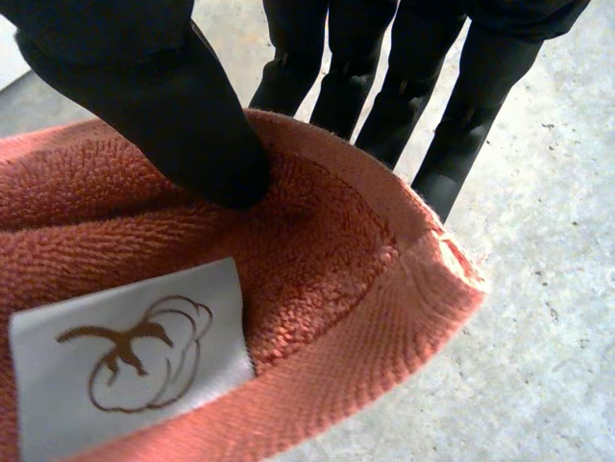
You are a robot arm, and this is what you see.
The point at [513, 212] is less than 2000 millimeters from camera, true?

Yes.

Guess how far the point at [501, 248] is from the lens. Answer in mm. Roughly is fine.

Seen from the camera, the point at [501, 248] lies at a depth of 752 millimeters.

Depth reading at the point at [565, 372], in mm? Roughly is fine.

By my estimate, the point at [565, 372] is 708 millimeters from the camera.

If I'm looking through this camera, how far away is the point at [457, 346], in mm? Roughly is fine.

From where the picture was taken, the point at [457, 346] is about 724 millimeters away.

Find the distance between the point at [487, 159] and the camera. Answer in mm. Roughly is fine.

The point at [487, 159] sits 785 millimeters from the camera.

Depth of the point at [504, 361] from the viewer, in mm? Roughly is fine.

The distance between the camera and the point at [504, 361] comes out to 714 millimeters.

